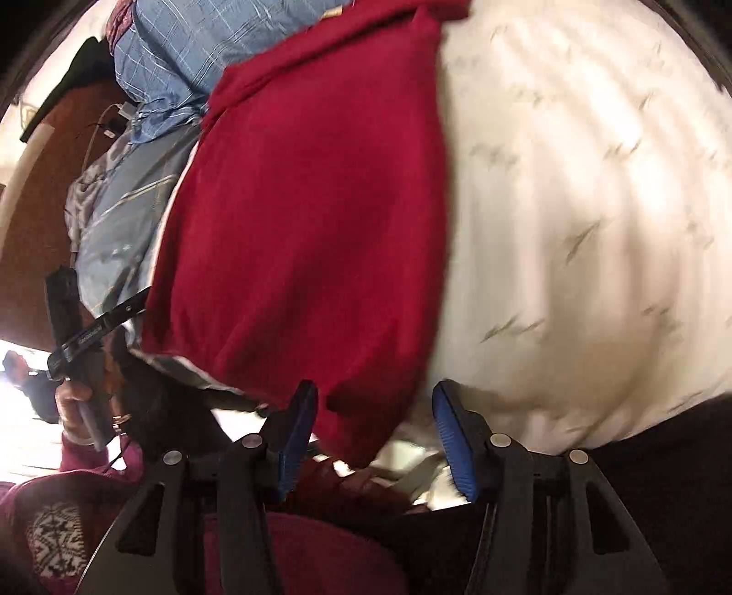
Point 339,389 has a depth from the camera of 135 millimeters.
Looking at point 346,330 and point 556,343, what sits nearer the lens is point 556,343.
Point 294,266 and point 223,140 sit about 213 millimeters from each other.
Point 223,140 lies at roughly 229 millimeters from the camera.
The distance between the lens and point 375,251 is 136 millimeters.
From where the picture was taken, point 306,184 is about 154 millimeters away.
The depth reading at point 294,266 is 150 millimeters.
